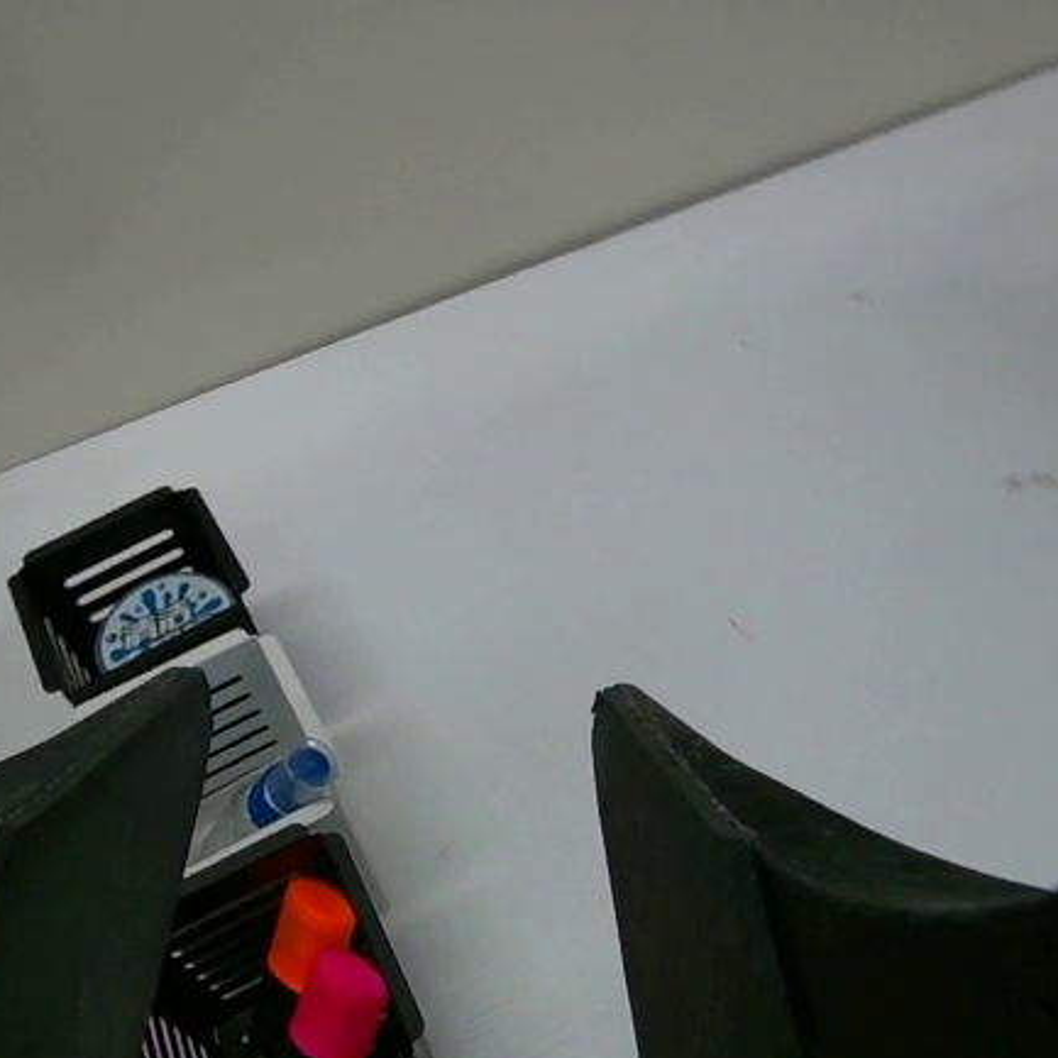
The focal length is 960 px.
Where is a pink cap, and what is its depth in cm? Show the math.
Pixel: (340, 1012)
Opposite edges: (302, 997), (380, 1025)
Span in pixels = √((380 − 302)² + (1025 − 997)²) = 83 px
True span ≈ 2.6 cm
Depth = focal length × true span ÷ span in pixels = 960 × 2.6 ÷ 83 = 30.1 cm
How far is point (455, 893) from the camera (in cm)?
39.3
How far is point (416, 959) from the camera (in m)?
0.378
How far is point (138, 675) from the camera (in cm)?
35.0
